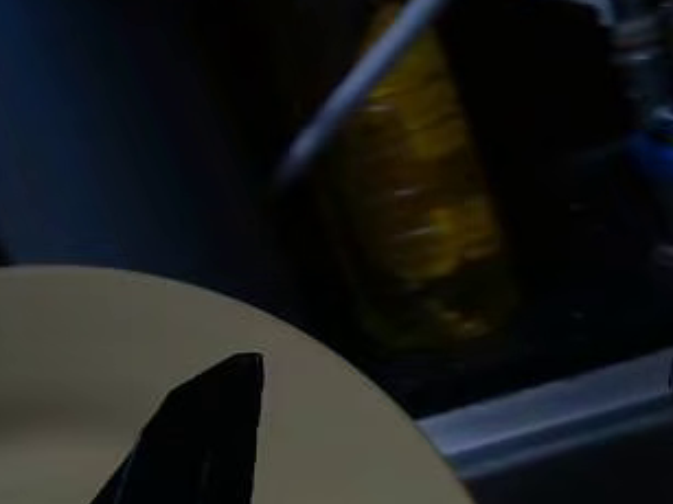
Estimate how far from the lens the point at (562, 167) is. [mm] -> It's 446 millimeters away.
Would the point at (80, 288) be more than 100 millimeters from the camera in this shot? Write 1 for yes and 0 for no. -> 1
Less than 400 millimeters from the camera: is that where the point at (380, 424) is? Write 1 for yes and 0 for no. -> 1
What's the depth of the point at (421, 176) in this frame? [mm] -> About 415 millimeters.
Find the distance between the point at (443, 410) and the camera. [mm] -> Close to 389 millimeters.
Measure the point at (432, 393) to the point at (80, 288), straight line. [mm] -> Roughly 231 millimeters in a straight line.
